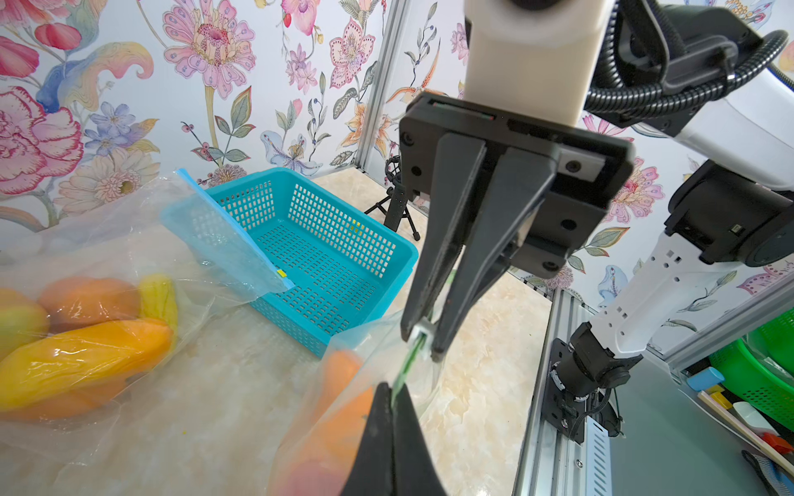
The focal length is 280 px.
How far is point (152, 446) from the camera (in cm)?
30.3
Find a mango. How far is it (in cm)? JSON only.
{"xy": [78, 358], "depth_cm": 23.8}
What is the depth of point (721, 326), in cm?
61.0
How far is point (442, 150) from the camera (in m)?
0.11
